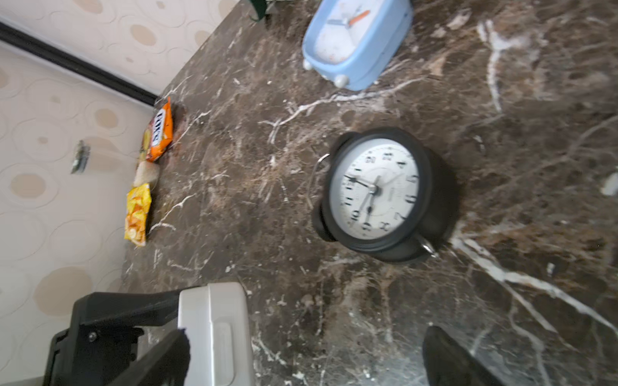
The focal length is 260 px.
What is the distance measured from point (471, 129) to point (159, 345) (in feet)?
0.69

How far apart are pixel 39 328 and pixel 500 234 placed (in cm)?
87.8

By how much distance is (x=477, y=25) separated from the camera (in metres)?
0.20

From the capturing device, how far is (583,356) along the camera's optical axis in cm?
12.8

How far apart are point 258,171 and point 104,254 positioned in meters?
0.62

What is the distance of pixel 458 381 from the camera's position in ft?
0.24

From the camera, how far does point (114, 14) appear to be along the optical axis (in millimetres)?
588

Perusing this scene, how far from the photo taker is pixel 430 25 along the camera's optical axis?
0.22 metres

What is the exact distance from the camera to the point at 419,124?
21.0 cm

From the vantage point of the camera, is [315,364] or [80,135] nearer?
[315,364]

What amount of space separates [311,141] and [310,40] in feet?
0.31

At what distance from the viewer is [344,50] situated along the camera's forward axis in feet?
0.77

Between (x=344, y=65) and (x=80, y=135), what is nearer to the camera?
(x=344, y=65)

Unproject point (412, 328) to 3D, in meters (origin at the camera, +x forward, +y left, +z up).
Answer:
(0.181, -0.072, -0.088)

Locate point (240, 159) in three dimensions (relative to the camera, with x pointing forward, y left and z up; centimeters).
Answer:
(38.2, 10.2, 4.6)

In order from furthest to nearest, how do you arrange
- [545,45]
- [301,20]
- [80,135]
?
1. [80,135]
2. [301,20]
3. [545,45]

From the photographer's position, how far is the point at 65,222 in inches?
25.21

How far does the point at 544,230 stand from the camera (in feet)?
0.48

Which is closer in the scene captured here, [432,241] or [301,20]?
[432,241]

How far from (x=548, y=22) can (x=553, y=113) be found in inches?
2.31

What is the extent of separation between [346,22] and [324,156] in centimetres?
11.8

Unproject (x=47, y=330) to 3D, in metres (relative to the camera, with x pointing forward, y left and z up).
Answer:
(0.581, 0.601, -0.296)

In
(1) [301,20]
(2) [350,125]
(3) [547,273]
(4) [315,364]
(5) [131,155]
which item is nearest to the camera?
(3) [547,273]
